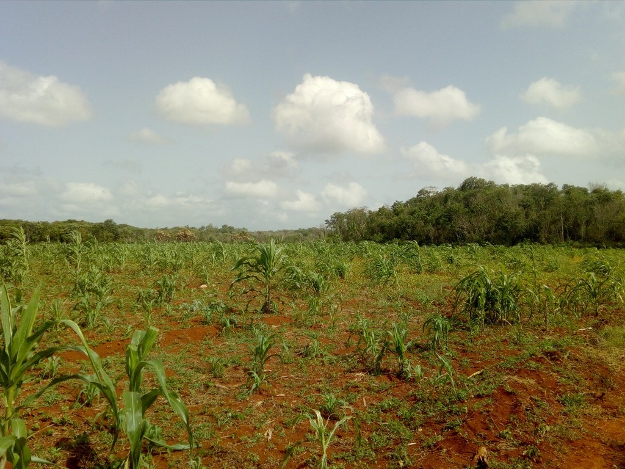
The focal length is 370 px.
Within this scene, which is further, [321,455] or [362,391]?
[362,391]

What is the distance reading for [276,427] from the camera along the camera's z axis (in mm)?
2855

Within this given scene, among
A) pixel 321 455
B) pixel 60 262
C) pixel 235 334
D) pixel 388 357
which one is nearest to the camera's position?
pixel 321 455

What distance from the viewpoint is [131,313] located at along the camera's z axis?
5.80 m

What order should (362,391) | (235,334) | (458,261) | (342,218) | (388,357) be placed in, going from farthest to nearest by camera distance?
(342,218) > (458,261) > (235,334) > (388,357) > (362,391)

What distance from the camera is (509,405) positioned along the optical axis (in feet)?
9.97

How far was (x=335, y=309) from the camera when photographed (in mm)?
5980

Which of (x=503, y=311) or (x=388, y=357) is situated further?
(x=503, y=311)

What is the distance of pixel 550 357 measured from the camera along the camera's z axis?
3.89 m

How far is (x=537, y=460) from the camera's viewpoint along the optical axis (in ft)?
7.95

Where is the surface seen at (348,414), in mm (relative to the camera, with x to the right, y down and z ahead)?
(306, 1514, 3082)

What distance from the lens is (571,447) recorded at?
8.34 feet

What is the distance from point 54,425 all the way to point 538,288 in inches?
233

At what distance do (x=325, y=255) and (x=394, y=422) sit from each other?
821 centimetres

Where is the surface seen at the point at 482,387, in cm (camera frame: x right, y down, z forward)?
(156, 140, 336)

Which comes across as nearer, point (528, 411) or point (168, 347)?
point (528, 411)

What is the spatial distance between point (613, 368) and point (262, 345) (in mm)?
3493

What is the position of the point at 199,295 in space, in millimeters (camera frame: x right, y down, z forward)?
(-2190, 1174, 7078)

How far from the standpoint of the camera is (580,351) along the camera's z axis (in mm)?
4074

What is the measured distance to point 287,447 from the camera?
104 inches

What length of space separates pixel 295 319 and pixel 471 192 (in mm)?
36052

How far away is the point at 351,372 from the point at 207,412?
155 centimetres

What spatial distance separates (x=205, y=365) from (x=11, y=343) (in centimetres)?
218
